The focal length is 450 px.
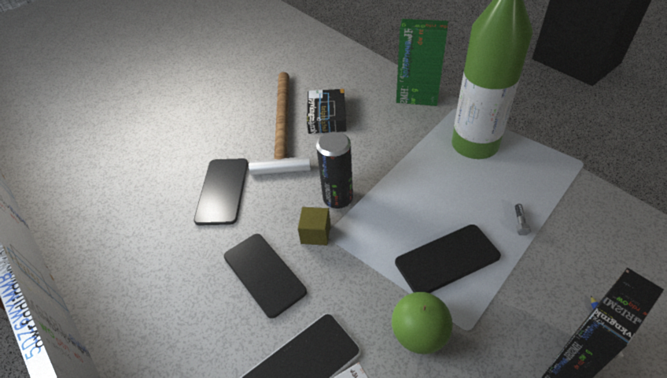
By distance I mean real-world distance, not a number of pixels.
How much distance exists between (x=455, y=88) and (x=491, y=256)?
6.094 ft

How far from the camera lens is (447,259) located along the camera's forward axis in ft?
2.238

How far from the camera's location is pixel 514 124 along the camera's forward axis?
2172 millimetres

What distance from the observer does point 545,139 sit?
6.853ft

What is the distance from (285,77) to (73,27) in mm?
703

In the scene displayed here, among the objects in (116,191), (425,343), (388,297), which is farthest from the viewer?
(116,191)

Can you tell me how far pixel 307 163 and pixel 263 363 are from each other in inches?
13.99

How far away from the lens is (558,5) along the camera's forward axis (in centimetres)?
223.3

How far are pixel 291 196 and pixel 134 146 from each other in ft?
1.182

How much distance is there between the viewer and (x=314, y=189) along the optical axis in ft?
2.640

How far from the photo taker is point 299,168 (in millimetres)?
818

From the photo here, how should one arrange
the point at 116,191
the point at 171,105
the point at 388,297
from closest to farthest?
the point at 388,297 < the point at 116,191 < the point at 171,105

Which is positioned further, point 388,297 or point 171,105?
point 171,105

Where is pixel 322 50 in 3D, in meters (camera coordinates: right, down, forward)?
(-0.028, -0.336, 1.100)

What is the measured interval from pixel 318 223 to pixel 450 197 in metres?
0.238

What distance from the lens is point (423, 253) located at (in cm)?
69.2

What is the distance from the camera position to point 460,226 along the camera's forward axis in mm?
731

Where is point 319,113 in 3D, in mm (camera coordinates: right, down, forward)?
(-27, -149, 893)

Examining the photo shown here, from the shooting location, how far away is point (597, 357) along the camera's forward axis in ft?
1.521

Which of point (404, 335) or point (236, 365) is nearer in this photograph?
point (404, 335)

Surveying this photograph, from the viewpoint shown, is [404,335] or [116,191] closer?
[404,335]

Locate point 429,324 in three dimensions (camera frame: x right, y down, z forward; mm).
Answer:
(117, 166, 555)

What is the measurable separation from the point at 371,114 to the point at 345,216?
26.9 cm
